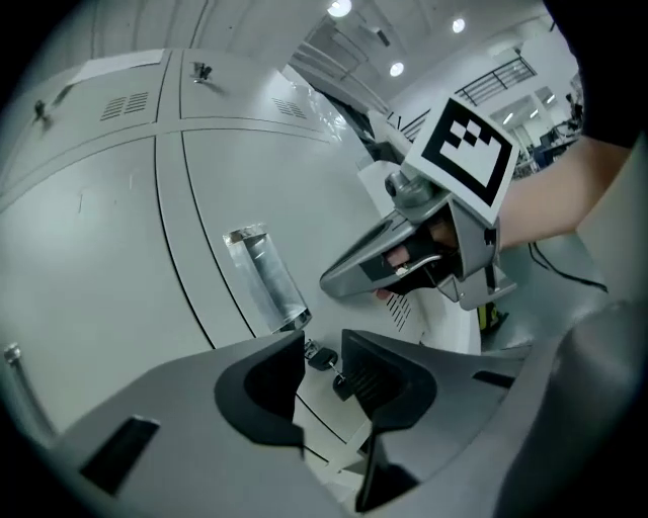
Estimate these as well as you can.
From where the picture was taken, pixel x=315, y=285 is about 0.16 metres away.
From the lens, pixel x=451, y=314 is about 0.31 metres away.
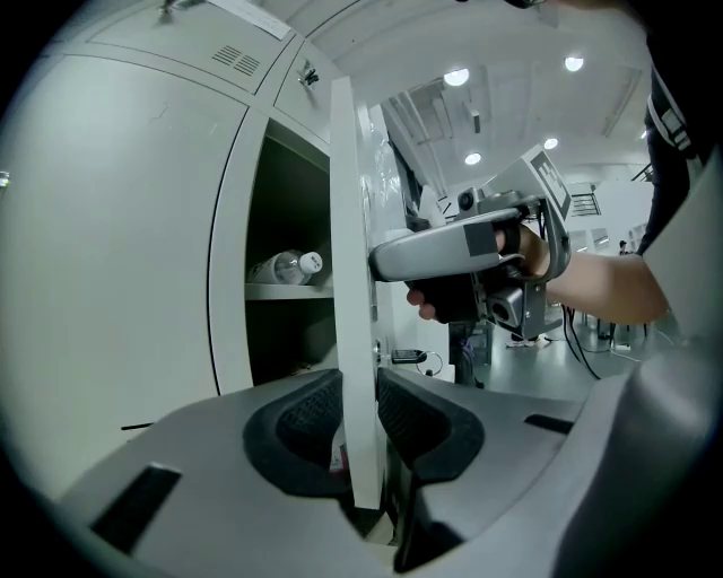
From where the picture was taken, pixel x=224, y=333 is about 0.12 metres away.
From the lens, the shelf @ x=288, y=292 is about 0.20 metres away.
